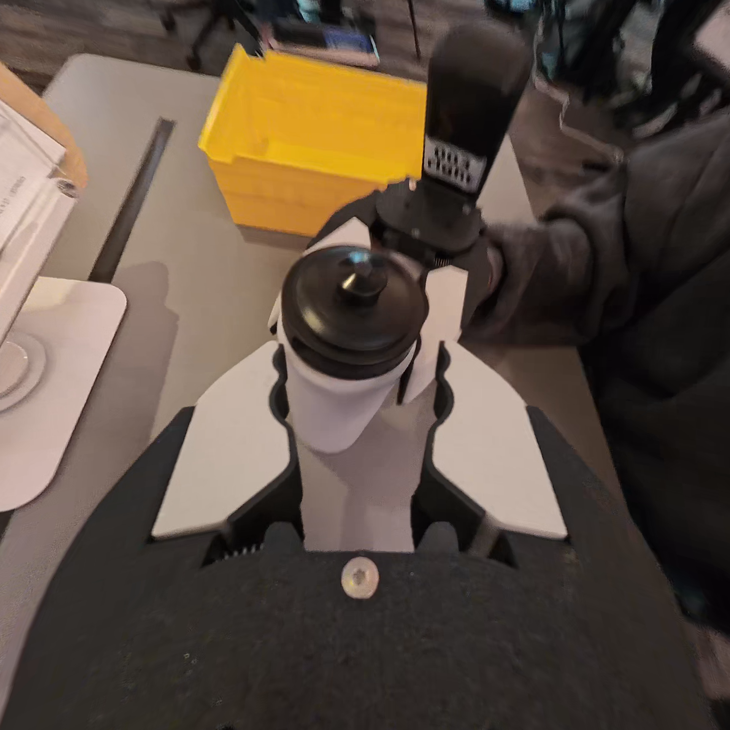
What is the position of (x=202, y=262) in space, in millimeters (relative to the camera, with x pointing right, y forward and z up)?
(-199, 373, 124)

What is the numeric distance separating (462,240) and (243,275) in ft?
0.913

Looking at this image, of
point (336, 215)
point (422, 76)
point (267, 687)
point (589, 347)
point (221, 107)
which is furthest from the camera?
point (422, 76)

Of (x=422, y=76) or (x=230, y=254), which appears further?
(x=422, y=76)

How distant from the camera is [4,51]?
1445mm

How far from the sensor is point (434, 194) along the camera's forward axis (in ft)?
0.693

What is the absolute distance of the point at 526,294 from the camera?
34.1 centimetres

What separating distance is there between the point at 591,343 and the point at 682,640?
1.567ft

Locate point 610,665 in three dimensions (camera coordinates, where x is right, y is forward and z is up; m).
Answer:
(0.032, 0.041, -0.040)

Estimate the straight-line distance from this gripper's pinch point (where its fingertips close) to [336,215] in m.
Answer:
0.109

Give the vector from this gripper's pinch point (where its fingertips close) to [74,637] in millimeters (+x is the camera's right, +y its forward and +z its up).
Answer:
(-42, -97, -51)

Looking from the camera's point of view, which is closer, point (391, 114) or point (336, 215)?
point (336, 215)

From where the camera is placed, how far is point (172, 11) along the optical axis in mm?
1675

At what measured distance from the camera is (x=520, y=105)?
2.062m

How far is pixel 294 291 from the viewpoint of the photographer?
128mm

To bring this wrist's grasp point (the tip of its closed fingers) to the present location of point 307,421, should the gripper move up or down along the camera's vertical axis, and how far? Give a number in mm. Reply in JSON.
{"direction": "down", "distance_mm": 50}

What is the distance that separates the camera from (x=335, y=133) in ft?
1.534

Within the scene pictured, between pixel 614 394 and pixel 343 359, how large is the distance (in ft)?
1.393

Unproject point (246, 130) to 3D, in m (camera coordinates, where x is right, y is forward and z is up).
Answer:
(-0.163, 0.422, 0.323)

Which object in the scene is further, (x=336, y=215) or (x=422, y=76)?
(x=422, y=76)

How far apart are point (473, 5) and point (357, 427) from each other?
404.3 centimetres

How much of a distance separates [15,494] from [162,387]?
12.9 cm

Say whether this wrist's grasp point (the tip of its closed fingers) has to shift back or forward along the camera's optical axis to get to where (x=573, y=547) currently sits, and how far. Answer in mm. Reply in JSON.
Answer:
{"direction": "back", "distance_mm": 87}

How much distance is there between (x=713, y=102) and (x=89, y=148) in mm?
2686

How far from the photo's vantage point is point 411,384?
16.7 cm

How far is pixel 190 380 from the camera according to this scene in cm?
31.3

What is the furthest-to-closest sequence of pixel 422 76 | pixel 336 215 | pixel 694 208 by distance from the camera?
pixel 422 76 → pixel 694 208 → pixel 336 215
